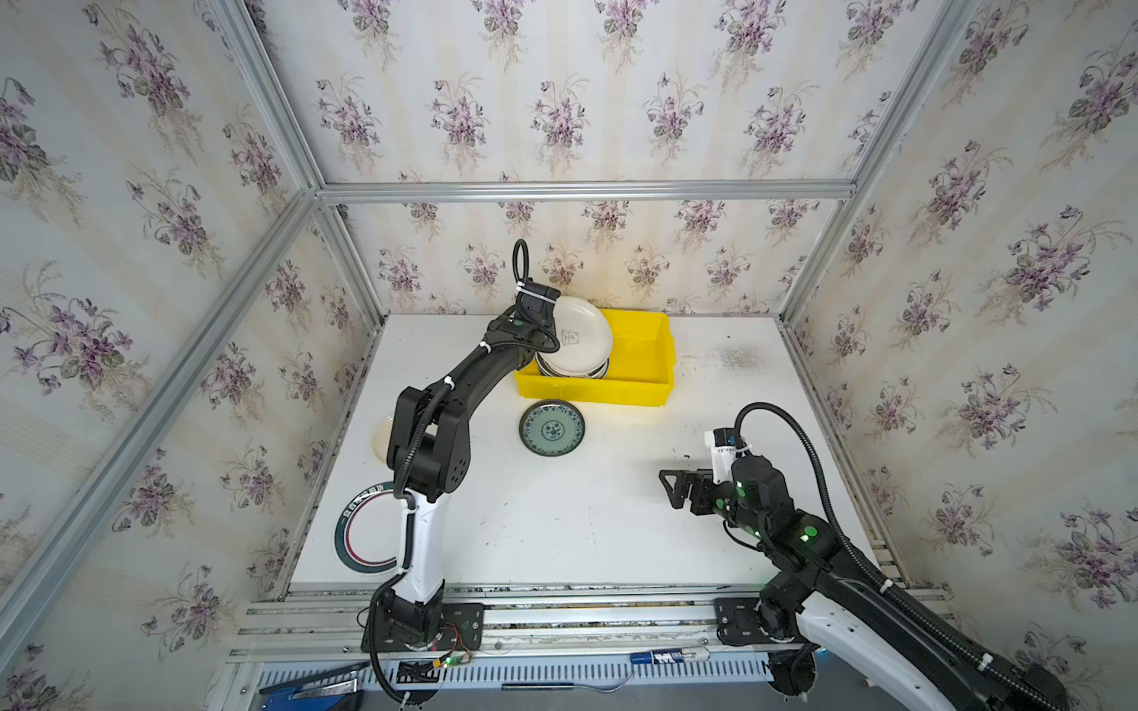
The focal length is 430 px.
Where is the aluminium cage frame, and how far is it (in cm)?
(319, 196), 94.3 cm
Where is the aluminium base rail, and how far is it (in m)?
(541, 634), 0.738 m
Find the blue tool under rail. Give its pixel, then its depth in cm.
(297, 695), 66.1 cm
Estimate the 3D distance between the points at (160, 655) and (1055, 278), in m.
1.368
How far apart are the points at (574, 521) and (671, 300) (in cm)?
69.2
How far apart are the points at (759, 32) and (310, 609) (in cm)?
132.3
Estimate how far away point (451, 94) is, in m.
0.886
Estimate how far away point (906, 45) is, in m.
0.795
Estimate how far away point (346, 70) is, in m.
0.851
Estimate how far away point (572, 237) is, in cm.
112.0
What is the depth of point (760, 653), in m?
0.724
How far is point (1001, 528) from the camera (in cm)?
69.4
